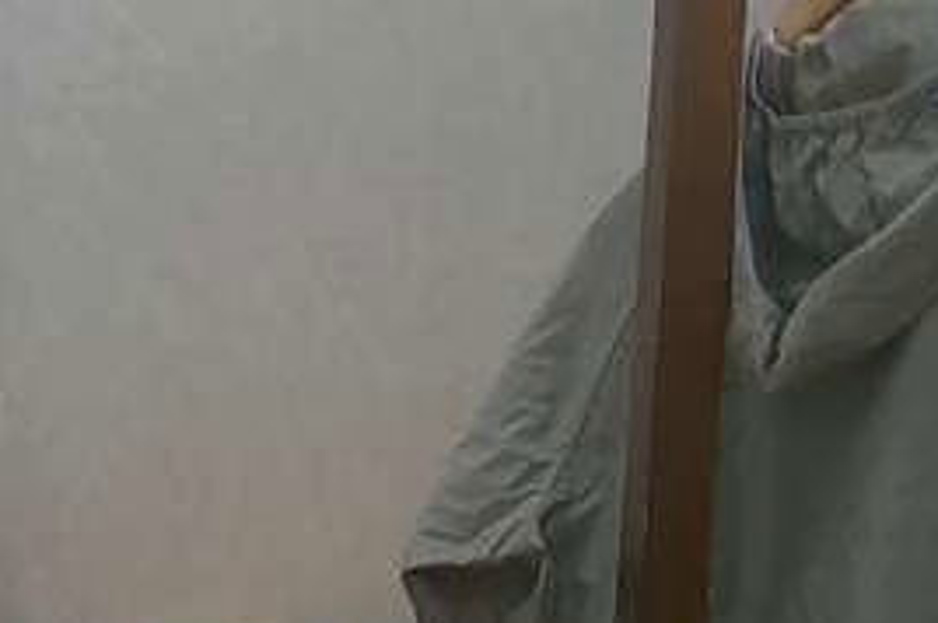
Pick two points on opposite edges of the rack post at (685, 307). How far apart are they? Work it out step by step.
Actual size ≈ 4.0 cm
Opposite edges: (638, 304), (725, 310)
Apparent size = √((725 - 638)² + (310 - 304)²) = 87 px
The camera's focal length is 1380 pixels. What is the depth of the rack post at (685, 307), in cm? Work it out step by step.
Distance = focal length × actual size / apparent size = 1380 × 4.0 / 87 = 63.4 cm
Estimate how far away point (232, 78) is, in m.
2.184
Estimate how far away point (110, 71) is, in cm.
210.7
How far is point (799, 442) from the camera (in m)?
0.641
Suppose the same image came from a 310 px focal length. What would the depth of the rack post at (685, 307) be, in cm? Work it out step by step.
Distance = focal length × actual size / apparent size = 310 × 4.0 / 87 = 14.3 cm
